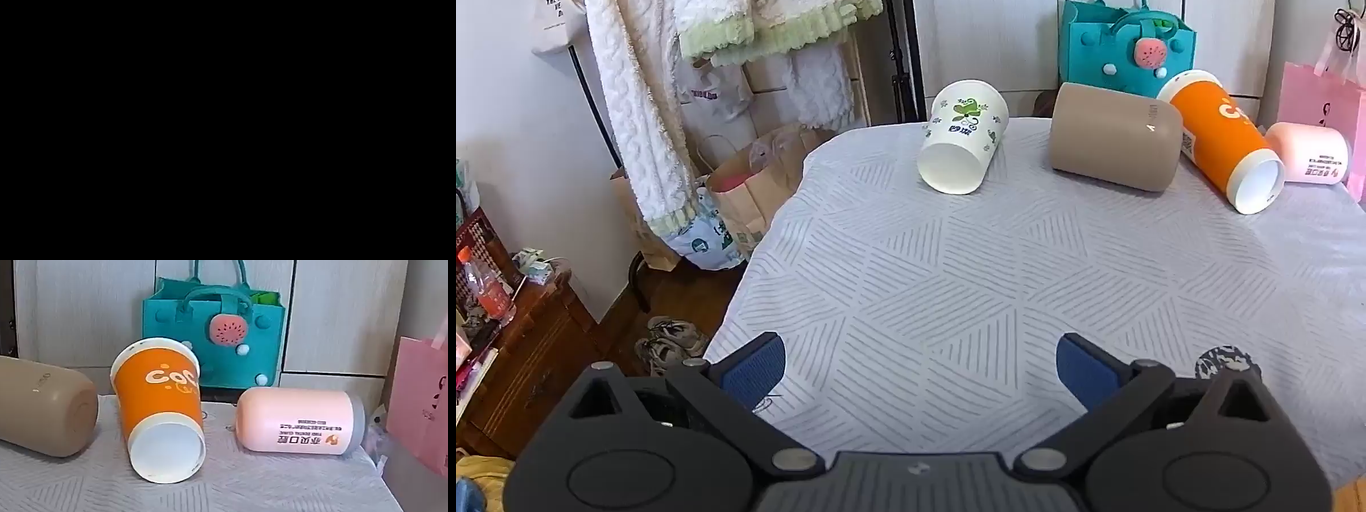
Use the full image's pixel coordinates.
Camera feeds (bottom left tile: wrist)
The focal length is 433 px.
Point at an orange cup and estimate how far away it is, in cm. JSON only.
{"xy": [162, 409], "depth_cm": 32.8}
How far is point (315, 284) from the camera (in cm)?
103.9
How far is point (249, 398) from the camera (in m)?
0.39
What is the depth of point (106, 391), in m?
1.11
